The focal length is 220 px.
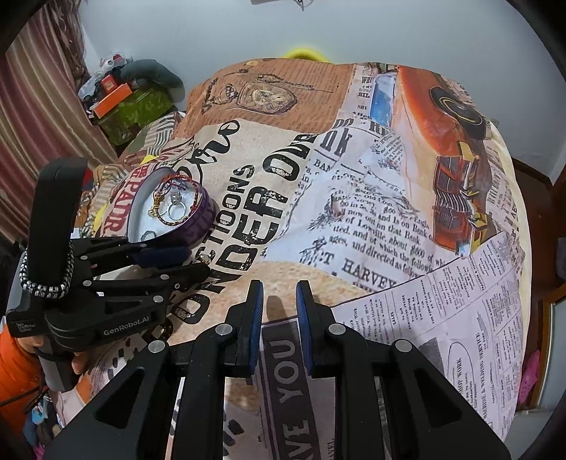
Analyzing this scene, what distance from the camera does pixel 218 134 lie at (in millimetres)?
324

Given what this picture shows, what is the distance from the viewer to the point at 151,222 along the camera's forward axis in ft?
0.703

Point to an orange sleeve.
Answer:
(21, 361)

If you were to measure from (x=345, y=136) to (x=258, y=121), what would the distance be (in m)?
0.146

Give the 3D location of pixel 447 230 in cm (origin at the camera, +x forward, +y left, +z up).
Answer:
(17.4, -17.6, 0.4)

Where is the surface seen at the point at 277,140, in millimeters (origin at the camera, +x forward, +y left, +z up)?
(287, -3, 131)

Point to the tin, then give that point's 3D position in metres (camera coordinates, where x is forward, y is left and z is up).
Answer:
(207,212), at (0.215, 0.070, 0.022)

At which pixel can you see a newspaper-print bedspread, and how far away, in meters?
[354, 212], 0.180 meters

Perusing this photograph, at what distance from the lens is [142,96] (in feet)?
3.555

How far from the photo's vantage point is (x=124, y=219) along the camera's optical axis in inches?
9.68

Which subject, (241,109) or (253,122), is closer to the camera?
(253,122)

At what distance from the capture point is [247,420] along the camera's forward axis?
9.7cm

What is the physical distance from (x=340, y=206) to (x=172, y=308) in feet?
0.564

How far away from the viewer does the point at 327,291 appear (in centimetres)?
14.6

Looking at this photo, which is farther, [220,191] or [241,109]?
[241,109]

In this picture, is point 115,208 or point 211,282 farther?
point 115,208

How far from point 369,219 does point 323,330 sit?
12.5 cm

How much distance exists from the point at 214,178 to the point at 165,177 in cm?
6.0

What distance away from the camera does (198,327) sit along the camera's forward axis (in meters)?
0.138

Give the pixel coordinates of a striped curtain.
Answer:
(42, 106)

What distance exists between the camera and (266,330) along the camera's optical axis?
136 mm
